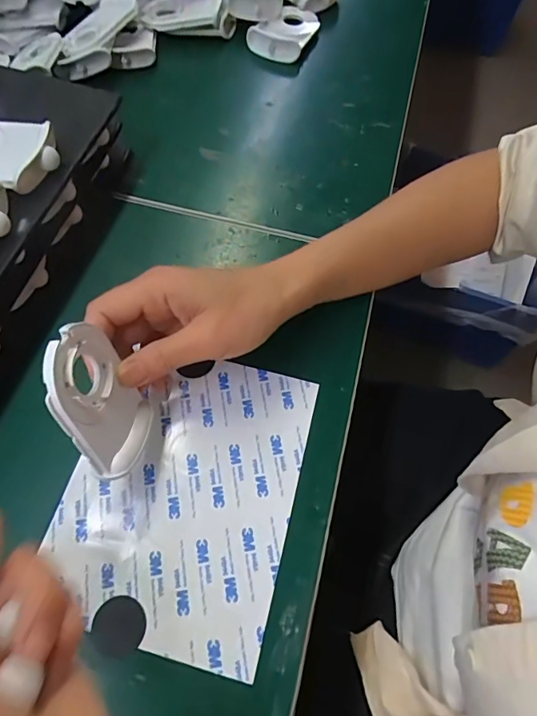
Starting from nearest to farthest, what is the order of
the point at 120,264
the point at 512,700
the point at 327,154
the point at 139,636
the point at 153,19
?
the point at 512,700 → the point at 139,636 → the point at 120,264 → the point at 327,154 → the point at 153,19

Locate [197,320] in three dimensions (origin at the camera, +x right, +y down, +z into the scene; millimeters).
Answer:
(-41, -22, 264)

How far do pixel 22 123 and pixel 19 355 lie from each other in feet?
0.544

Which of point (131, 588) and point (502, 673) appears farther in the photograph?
point (131, 588)

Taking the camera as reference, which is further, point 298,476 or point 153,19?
point 153,19

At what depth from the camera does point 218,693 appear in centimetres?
24.9

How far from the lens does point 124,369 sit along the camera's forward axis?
10.46 inches

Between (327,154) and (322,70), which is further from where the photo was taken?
(322,70)

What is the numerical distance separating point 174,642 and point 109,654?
35 millimetres

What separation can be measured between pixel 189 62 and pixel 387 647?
1.949 feet

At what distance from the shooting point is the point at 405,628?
0.401 m

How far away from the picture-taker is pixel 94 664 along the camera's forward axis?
0.256 metres

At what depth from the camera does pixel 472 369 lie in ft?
4.072

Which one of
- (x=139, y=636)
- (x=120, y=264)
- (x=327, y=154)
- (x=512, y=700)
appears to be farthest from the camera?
(x=327, y=154)

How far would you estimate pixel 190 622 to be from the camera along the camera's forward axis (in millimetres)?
262

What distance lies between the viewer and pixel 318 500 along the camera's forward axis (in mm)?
289

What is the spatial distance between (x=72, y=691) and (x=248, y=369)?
196 millimetres

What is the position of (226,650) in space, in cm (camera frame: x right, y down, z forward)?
(-2.3, 15.9, 25.7)

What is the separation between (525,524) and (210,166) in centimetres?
36.2

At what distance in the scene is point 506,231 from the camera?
330 millimetres

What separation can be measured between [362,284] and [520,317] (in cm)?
91.3

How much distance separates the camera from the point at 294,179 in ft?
1.319

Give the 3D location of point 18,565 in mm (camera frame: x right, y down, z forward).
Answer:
(-102, 84, 191)
